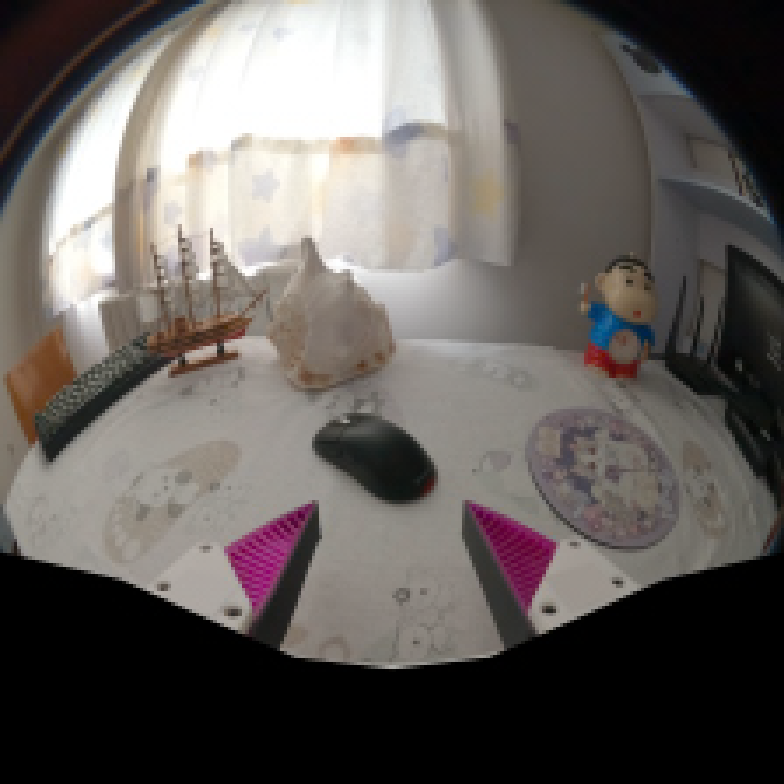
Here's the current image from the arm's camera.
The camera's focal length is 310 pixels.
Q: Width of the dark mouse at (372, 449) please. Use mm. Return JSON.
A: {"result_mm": 56}
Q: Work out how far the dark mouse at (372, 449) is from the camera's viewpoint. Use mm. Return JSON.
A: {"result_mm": 264}
